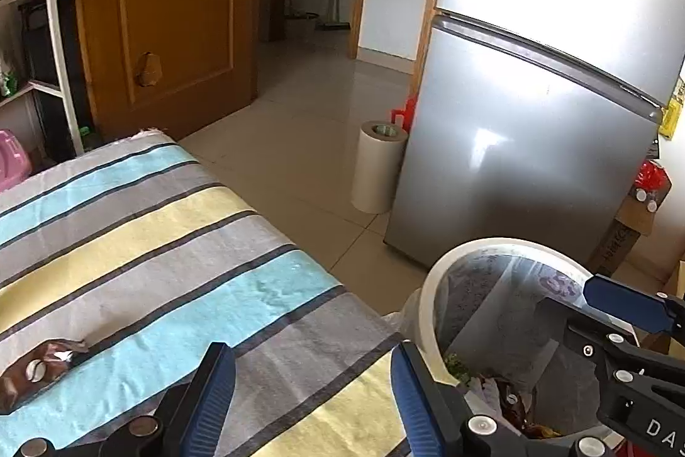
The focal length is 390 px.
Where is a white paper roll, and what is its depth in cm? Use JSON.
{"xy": [377, 169], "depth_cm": 104.6}
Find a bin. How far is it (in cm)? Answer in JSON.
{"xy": [503, 314], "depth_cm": 40.8}
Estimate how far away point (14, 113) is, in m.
0.940
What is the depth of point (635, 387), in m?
0.086
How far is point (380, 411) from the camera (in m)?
0.195
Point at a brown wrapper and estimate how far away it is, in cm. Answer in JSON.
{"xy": [31, 374], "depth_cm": 17.1}
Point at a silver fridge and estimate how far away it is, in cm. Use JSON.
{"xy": [560, 62], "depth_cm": 52.2}
